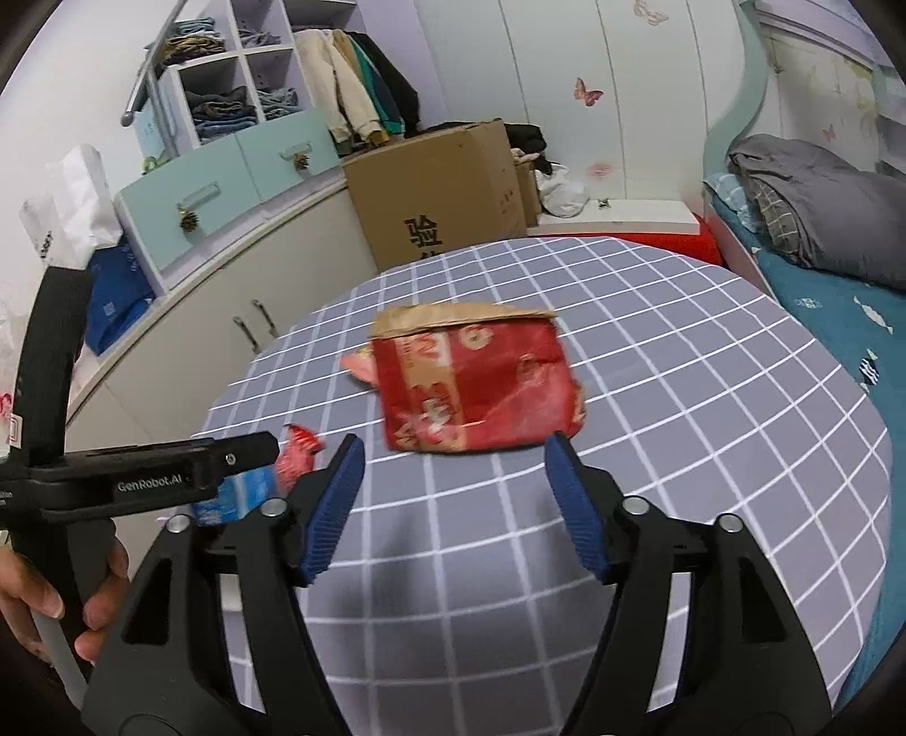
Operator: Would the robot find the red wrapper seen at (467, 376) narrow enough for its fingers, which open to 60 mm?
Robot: No.
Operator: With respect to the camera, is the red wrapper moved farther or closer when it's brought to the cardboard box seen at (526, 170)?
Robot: farther
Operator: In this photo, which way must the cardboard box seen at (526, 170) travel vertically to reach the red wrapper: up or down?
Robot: down
